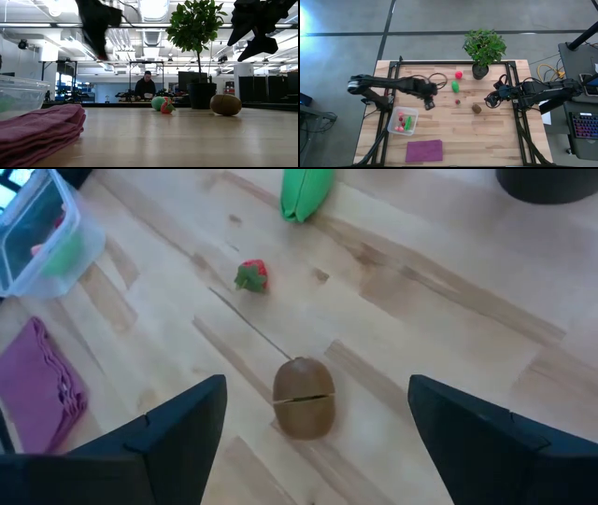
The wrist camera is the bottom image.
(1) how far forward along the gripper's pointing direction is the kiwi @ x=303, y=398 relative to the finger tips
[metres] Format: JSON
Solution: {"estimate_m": 0.102}
